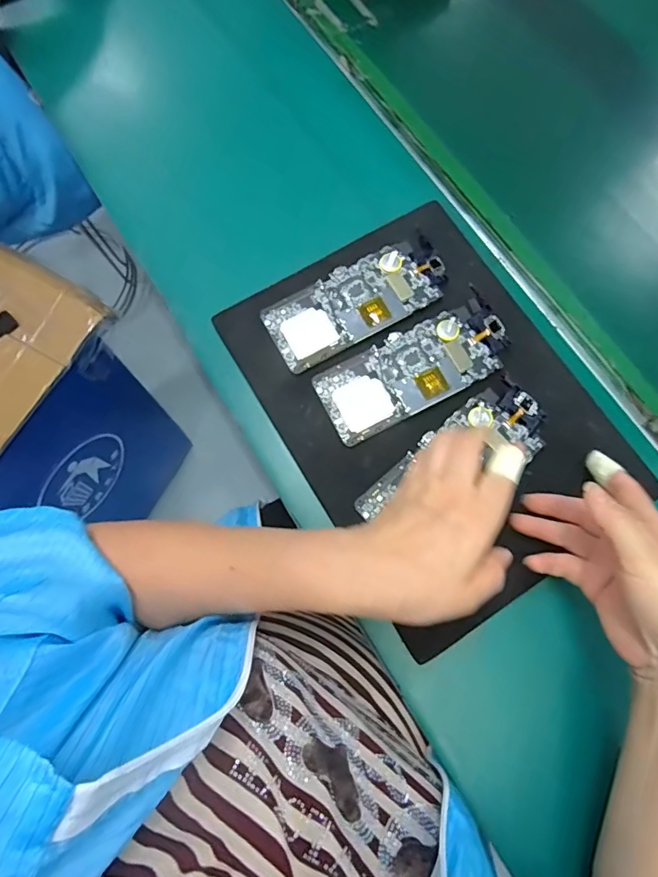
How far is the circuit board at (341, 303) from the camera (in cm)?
44.3
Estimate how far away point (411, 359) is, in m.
0.418
